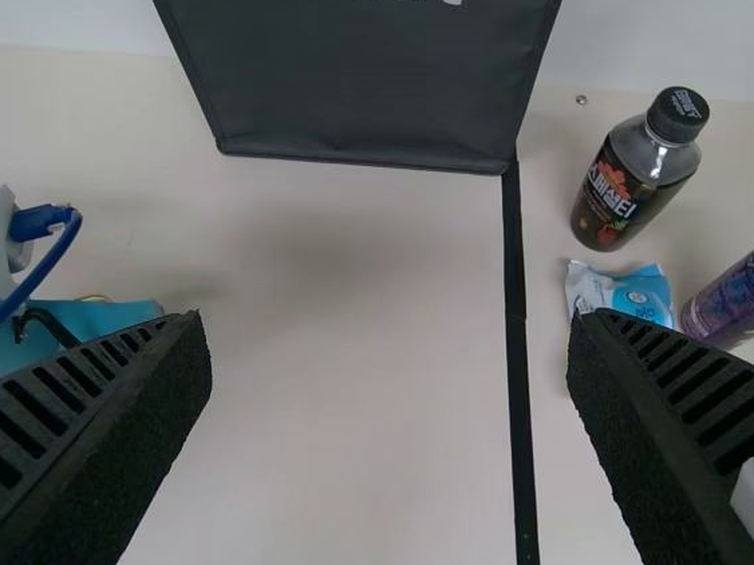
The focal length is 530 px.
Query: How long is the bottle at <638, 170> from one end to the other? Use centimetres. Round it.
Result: Approx. 16 centimeters.
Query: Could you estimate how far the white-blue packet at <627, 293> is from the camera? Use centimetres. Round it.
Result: Approx. 43 centimeters.
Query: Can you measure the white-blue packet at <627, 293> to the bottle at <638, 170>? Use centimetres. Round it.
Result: Approx. 10 centimeters.
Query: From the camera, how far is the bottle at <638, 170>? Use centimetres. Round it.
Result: Approx. 41 centimeters.
